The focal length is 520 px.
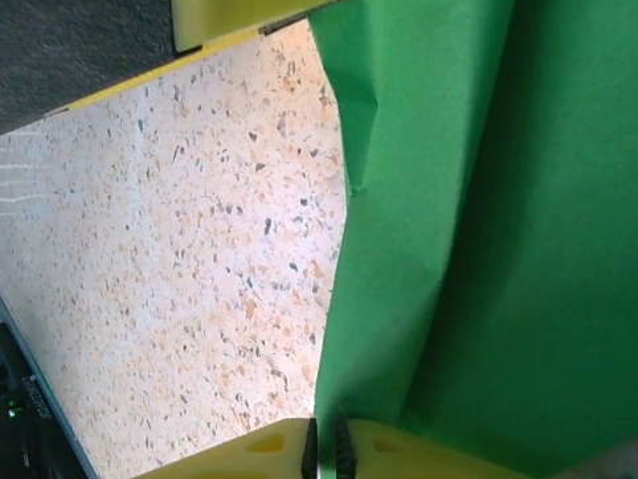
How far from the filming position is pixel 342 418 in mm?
87

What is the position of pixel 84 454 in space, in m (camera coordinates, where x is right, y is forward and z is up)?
(-0.130, 0.281, -0.119)

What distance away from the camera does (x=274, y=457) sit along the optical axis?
7.3 centimetres

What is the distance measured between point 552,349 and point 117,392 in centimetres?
20.2

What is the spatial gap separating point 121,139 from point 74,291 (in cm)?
10.3

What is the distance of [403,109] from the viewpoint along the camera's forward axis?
0.078 metres

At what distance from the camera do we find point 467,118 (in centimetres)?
7.1

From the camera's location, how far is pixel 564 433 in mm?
73

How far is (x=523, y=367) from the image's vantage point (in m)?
0.075

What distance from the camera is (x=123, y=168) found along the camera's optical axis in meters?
0.187

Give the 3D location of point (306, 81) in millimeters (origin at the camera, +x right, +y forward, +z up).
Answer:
(-3, 110, 33)

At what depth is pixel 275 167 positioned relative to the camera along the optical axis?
0.398ft

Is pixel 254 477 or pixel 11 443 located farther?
pixel 11 443

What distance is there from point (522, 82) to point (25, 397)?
0.364 meters

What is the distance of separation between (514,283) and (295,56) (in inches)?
2.64

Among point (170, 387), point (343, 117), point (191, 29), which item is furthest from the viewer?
point (170, 387)

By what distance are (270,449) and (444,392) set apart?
30mm

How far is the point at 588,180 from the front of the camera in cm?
6.6

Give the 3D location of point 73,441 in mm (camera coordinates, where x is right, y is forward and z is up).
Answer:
(-142, 294, -116)

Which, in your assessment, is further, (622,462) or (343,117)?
(343,117)

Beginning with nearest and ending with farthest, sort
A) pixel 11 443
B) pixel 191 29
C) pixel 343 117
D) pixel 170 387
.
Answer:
pixel 191 29
pixel 343 117
pixel 170 387
pixel 11 443

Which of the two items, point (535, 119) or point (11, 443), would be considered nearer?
point (535, 119)

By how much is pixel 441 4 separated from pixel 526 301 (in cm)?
4.3
